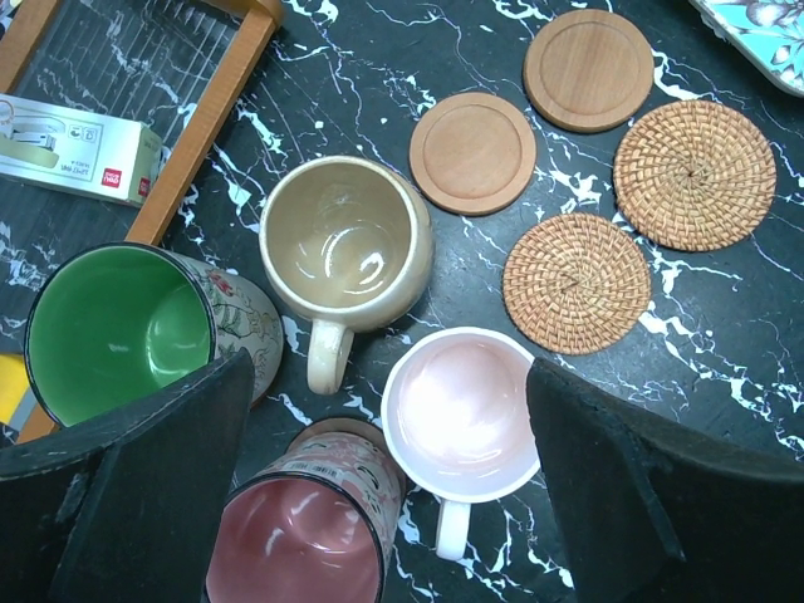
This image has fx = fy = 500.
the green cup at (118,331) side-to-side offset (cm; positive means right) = -17.2
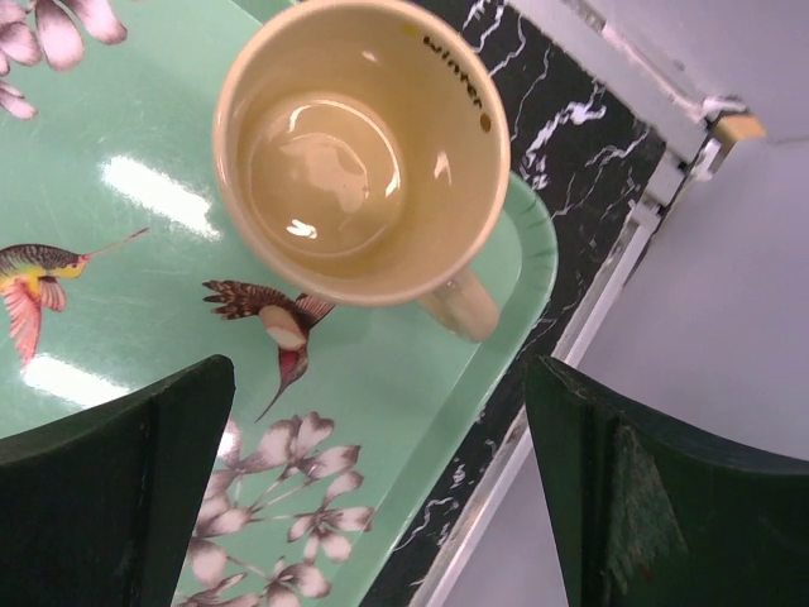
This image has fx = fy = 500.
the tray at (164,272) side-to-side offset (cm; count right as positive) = -9.2
